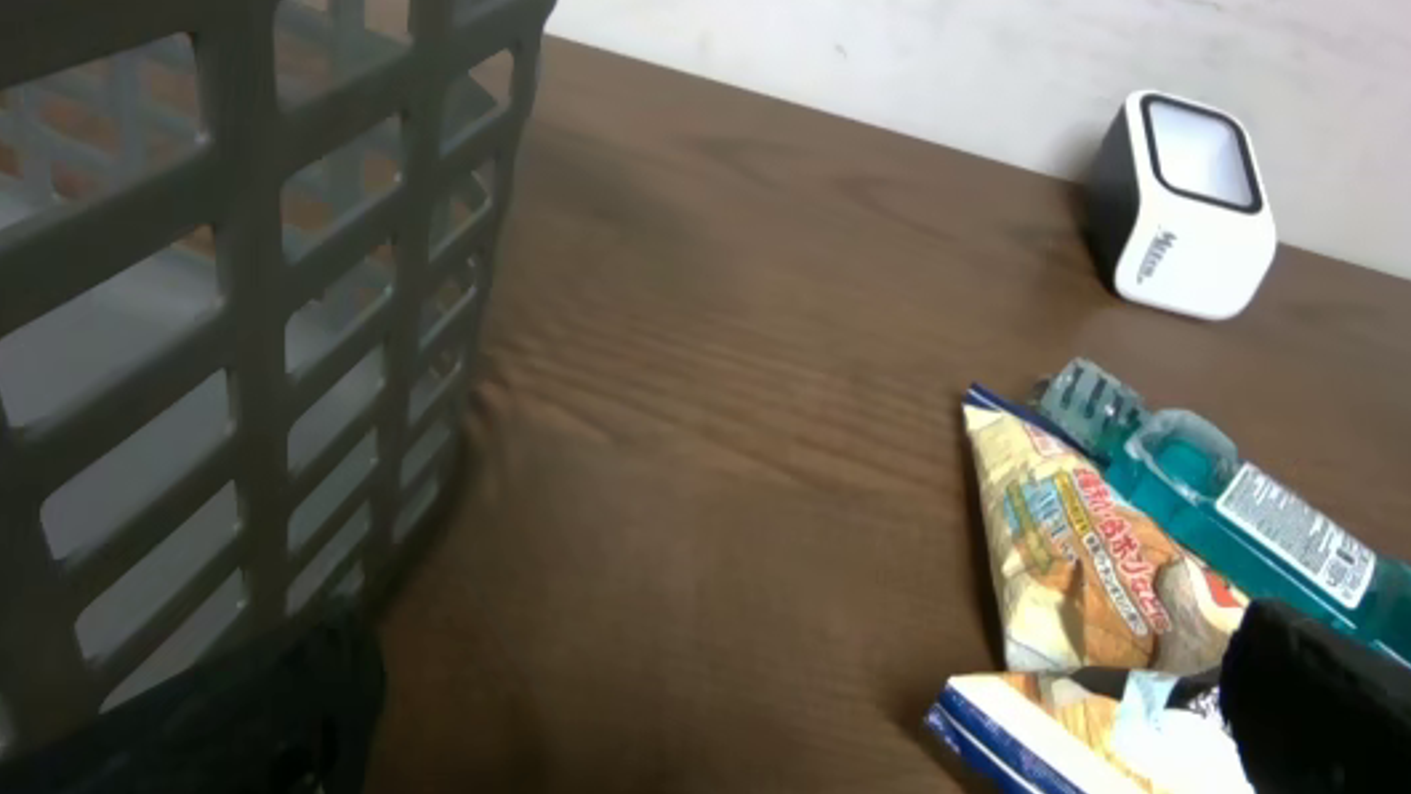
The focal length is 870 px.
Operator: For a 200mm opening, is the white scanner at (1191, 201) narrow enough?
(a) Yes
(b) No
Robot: a
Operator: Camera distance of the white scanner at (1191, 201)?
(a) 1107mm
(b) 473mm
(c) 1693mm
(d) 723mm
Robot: b
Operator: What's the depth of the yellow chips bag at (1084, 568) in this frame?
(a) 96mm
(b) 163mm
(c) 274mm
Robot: c
